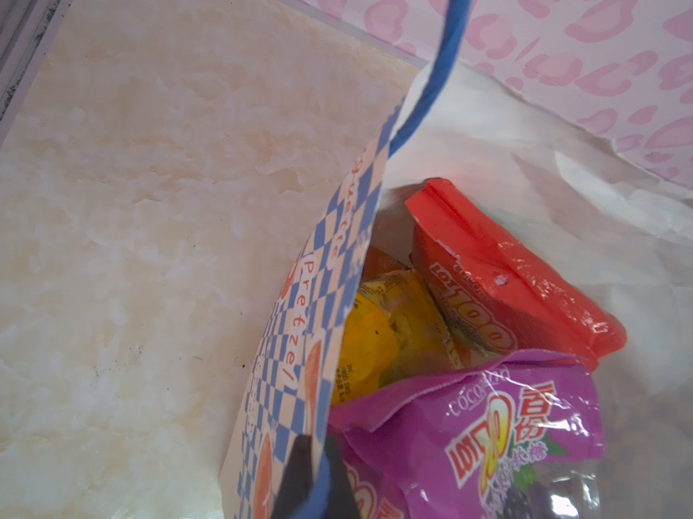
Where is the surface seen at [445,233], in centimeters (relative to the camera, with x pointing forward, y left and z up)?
(20.6, -5.8, 1.4)

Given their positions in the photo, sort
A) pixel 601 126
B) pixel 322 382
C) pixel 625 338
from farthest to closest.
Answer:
pixel 601 126 → pixel 625 338 → pixel 322 382

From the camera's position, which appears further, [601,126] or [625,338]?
[601,126]

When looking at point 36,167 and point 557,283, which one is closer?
point 557,283

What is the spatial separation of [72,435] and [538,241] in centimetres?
38.6

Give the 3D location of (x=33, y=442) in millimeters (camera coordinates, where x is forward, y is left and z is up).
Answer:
(240, 259, -142)

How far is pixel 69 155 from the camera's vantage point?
293 mm

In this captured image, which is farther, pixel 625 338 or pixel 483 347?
pixel 483 347

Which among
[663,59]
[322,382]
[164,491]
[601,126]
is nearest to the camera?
[322,382]

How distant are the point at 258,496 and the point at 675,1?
60.6 cm

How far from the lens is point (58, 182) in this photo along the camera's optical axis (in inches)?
11.22

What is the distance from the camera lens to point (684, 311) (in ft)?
0.606

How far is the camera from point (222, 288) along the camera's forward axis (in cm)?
32.1

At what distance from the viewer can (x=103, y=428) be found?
26.0 cm

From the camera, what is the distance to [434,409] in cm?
13.2

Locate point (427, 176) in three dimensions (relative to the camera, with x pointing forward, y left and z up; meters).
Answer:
(0.213, -0.049, 0.048)

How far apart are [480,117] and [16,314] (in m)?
0.376

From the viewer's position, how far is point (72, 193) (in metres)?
0.287

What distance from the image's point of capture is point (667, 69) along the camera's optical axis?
48.3 centimetres

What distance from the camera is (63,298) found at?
26.8cm

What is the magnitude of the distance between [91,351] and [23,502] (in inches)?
4.56

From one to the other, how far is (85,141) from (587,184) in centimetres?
40.1
